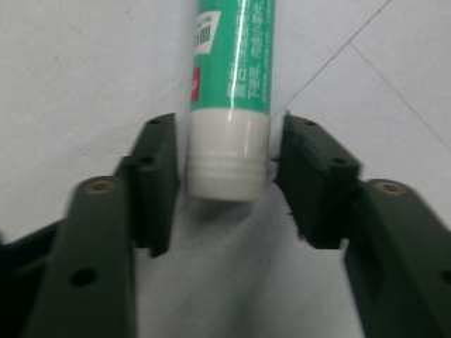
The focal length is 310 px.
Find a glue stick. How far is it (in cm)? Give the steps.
Position in the image: (227, 140)
Edges: (192, 96), (269, 101)
Apparent size = √((269 - 192)² + (101 - 96)²) = 77 px
True size ≈ 2.3 cm
Depth = focal length · true size / apparent size = 310 · 2.3 / 77 = 9.3 cm
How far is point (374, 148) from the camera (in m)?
0.12
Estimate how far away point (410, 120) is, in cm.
11.6
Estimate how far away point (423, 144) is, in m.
0.12
